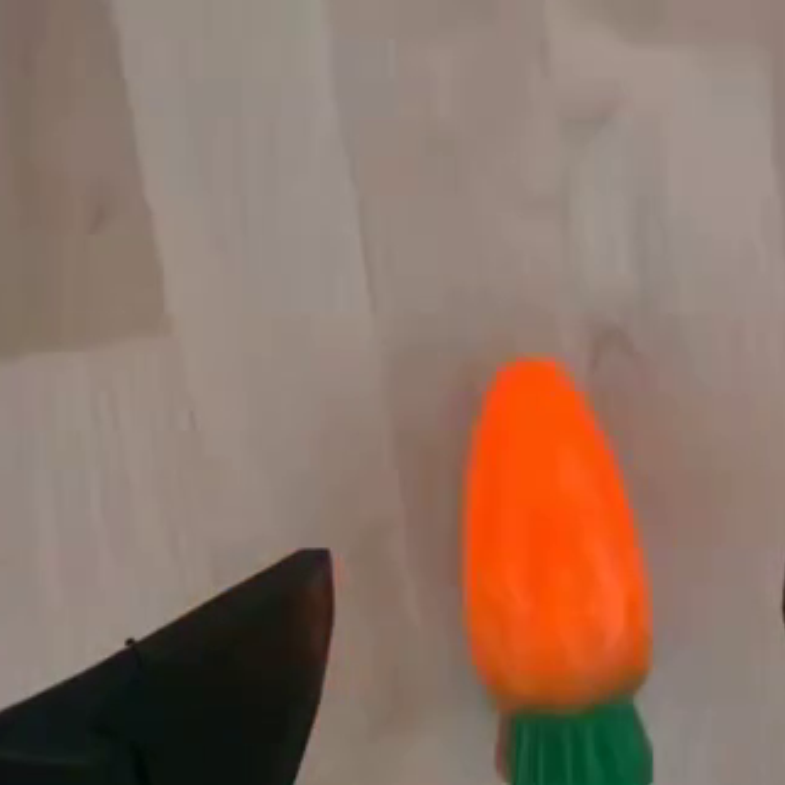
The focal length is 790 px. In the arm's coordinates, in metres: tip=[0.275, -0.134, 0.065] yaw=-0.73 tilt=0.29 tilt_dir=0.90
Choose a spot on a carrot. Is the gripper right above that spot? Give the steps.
Carrot: at (556, 571)
Where the gripper would land: (536, 516)
Gap right in the picture ~ 0.004 m
Gap up in the picture ~ -0.010 m
Picture right, in the arm's axes = (cos(yaw), sin(yaw)) = (cos(-0.73), sin(-0.73)) = (0.745, -0.667)
Picture up, in the arm's axes = (-sin(yaw), cos(yaw)) = (0.667, 0.745)
Move = gap right * picture right + gap up * picture up = 0.004 * (0.745, -0.667) + (-0.010) * (0.667, 0.745) = (-0.004, -0.010) m
Goal = tip + move = (0.275, -0.134) + (-0.004, -0.010) = (0.271, -0.144) m
Length of the move = sqrt((-0.004)**2 + (-0.010)**2) = 0.011 m
Lined up (within 0.02 m)? 0.011 < 0.02, so yes
